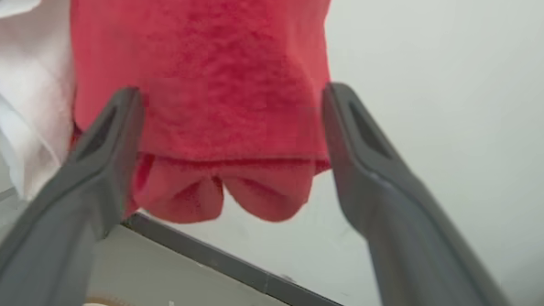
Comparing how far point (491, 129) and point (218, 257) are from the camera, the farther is point (218, 257).
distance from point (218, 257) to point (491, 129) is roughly 50.1 cm
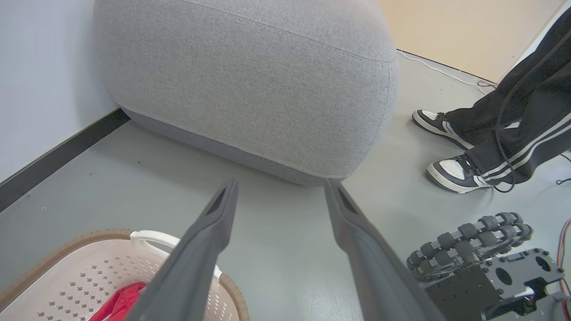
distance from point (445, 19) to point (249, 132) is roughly 183.1 cm
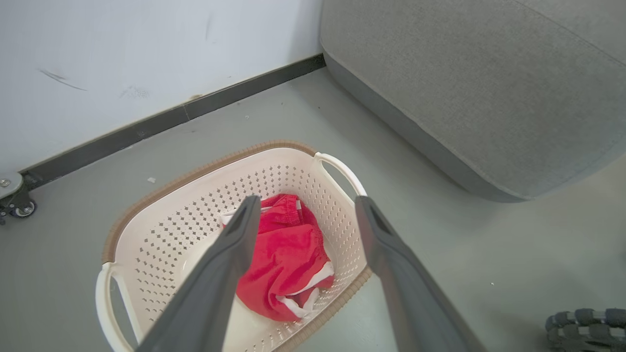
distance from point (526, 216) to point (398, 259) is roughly 62.0 cm
